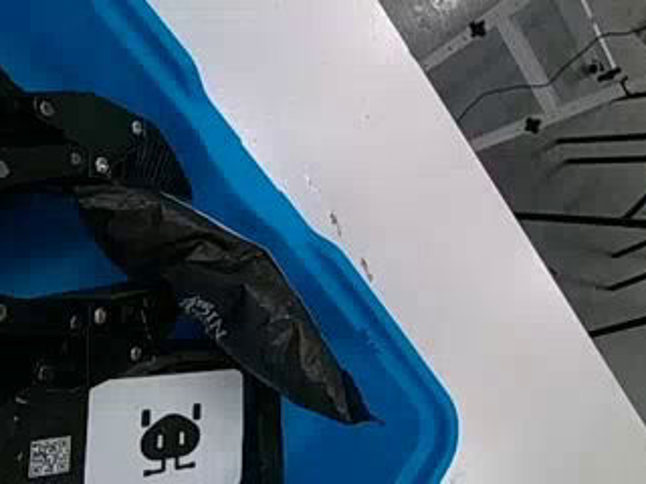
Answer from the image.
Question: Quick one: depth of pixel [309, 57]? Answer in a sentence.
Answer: The estimated depth of pixel [309, 57] from the camera is 28.0 centimeters.

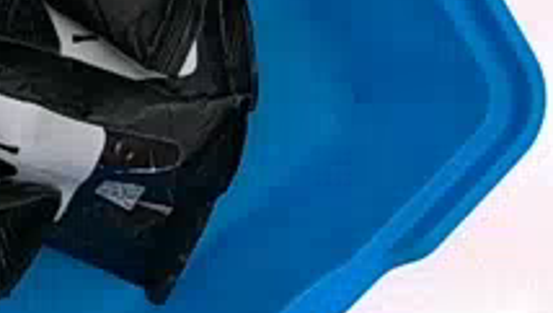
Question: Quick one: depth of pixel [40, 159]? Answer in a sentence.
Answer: The estimated depth of pixel [40, 159] from the camera is 16.2 centimeters.

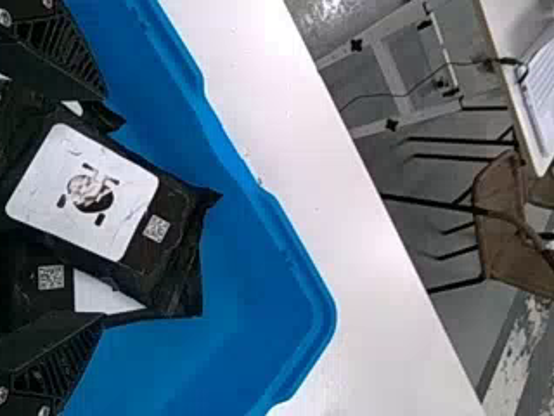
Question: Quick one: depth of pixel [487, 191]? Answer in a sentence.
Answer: The estimated depth of pixel [487, 191] from the camera is 143.4 centimeters.

